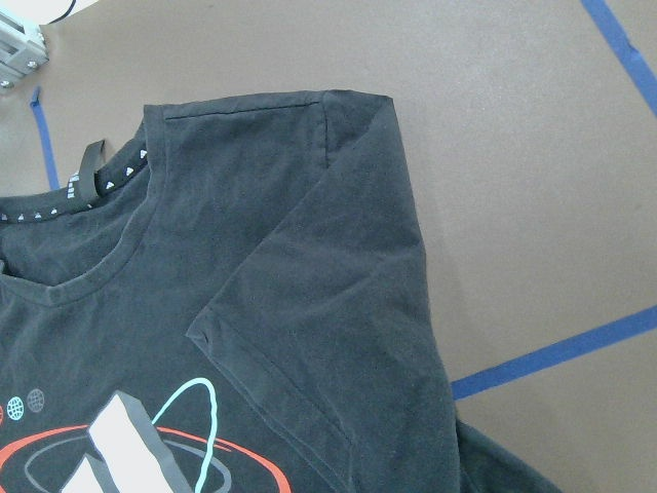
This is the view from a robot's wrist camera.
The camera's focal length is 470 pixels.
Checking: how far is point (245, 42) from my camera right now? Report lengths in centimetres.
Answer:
35.0 cm.
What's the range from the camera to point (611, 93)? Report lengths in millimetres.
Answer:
255 mm.
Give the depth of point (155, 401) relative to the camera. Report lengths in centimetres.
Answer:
31.9 cm.
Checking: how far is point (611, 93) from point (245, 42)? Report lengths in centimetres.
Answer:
24.3 cm.
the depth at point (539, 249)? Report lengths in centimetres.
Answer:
25.5 cm.
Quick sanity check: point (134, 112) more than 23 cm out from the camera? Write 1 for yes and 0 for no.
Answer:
1
